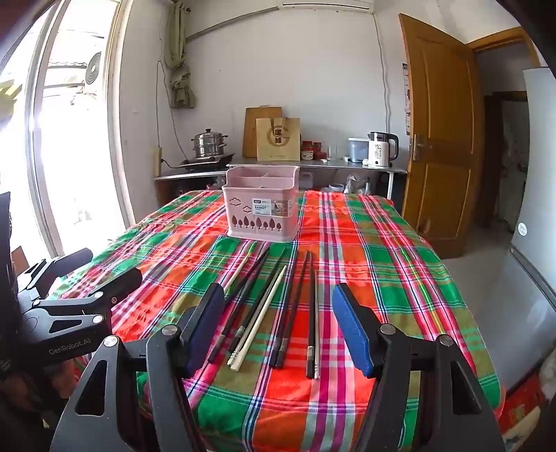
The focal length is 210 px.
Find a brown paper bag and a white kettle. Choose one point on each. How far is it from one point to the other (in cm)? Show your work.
Brown paper bag: at (278, 137), depth ≈ 140.7 cm
White kettle: at (381, 157), depth ≈ 118.0 cm
Offset in the image plane ≈ 67.7 cm
Depth offset = 140.7 − 118.0 = 22.7 cm
Straight-line distance = √(offset in the image plane² + depth offset²) = √(67.7² + 22.7²) = 71.4 cm
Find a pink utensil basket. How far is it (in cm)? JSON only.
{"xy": [261, 193], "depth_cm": 40.0}
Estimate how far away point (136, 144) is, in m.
1.20
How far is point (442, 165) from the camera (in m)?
1.13
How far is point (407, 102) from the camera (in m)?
1.32
